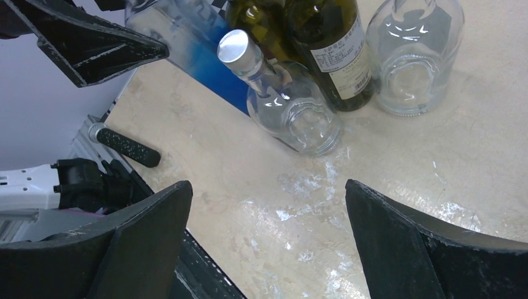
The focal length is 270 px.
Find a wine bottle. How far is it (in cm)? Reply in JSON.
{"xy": [323, 22], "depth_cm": 24.8}
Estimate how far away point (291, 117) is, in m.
0.302
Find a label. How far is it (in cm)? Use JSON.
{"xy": [342, 59], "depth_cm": 29.2}
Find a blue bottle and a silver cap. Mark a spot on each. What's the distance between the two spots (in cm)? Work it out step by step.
Blue bottle: at (182, 23), depth ≈ 26.4 cm
Silver cap: at (239, 51), depth ≈ 22.8 cm
Difference across the image ≈ 7.4 cm
Depth difference = 26.4 − 22.8 = 3.6 cm
Total distance = √(difference across the image² + depth difference²) = √(7.4² + 3.6²) = 8.2 cm
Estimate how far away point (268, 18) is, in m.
0.285
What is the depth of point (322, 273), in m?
0.387
